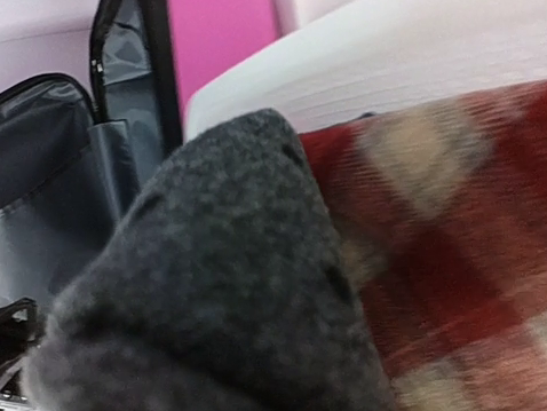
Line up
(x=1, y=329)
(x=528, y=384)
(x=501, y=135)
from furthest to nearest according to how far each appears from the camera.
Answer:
(x=1, y=329) > (x=528, y=384) > (x=501, y=135)

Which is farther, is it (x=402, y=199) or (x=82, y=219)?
(x=82, y=219)

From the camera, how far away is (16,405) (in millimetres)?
313

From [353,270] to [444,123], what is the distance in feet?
0.325

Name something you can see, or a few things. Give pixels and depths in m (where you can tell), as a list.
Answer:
- garment [224,337]
- red plaid cloth [499,279]: 0.115 m

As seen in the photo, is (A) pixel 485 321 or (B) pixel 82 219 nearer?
(A) pixel 485 321

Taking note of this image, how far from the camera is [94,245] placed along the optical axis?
639 millimetres

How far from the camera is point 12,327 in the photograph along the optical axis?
36.6 cm

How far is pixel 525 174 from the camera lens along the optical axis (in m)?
0.091

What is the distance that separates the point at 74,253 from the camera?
616 millimetres

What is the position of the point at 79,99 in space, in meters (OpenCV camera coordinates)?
(-0.329, -0.183, 0.601)

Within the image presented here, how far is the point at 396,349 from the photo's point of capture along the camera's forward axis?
0.177 m

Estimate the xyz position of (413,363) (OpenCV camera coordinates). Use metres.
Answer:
(0.067, 0.074, 0.169)

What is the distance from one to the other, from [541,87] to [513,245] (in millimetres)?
48

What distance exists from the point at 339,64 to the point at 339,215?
0.245 feet

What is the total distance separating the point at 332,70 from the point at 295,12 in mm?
182

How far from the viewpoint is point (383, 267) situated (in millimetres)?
175

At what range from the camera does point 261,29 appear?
0.894ft
